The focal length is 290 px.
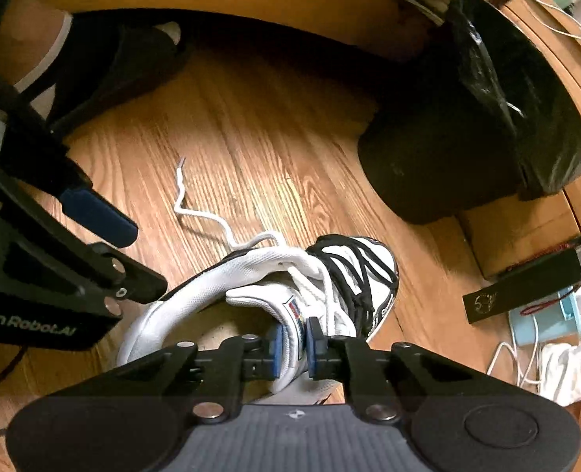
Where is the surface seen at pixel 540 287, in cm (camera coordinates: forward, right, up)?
(30.3, 36.0, -6.6)

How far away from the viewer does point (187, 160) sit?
0.900ft

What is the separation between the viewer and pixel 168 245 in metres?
0.23

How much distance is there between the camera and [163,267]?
0.722 ft

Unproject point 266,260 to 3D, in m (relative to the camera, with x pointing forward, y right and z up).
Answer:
(0.142, -0.012, -0.012)

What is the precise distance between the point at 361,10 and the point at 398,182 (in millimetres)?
268

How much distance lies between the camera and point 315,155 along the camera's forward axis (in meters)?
0.38

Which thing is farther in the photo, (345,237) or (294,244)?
(294,244)

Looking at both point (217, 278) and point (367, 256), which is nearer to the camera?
point (217, 278)

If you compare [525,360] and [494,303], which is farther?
[525,360]

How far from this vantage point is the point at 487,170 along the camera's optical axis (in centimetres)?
27.7

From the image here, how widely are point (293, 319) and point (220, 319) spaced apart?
83 millimetres

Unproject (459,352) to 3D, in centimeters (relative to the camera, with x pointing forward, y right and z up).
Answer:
(36.6, 25.8, -17.3)

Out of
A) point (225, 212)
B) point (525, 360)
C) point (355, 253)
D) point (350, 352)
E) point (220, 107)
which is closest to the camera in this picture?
point (350, 352)

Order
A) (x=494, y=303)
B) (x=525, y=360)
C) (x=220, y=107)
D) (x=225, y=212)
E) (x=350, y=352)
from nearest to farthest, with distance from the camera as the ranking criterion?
1. (x=350, y=352)
2. (x=225, y=212)
3. (x=220, y=107)
4. (x=494, y=303)
5. (x=525, y=360)

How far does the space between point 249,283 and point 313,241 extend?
0.558 ft

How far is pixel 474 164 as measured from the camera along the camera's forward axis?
0.28 metres

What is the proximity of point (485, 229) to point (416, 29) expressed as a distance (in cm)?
39.9

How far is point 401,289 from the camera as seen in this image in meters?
0.35

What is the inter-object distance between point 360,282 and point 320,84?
0.40 meters

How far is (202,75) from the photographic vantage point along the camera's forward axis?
0.34 m

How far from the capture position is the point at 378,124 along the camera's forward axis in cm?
39.1

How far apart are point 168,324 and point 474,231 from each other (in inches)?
22.42
